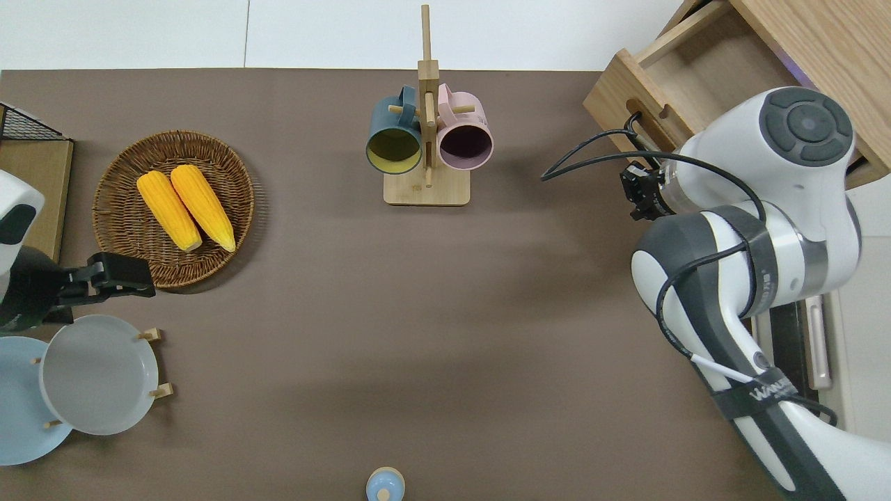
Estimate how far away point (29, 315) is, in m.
0.387
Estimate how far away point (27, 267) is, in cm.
37.9
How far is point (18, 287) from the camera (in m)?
0.368
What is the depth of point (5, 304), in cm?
36.2
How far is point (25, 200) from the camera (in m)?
0.347
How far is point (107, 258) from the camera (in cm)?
43.0
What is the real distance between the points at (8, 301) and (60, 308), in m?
0.073
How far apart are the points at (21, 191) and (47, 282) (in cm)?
8.8
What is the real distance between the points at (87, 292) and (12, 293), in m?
0.084
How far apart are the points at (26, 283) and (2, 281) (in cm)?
2.8
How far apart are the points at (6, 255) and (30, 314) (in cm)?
6.5
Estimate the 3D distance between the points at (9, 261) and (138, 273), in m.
0.124
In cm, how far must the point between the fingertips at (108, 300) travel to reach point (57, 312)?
4.6
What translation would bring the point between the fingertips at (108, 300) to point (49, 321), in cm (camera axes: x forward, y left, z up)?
-3.4, 3.7, -1.7
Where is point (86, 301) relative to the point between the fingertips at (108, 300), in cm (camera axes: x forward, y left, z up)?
-7.4, -3.1, 0.7
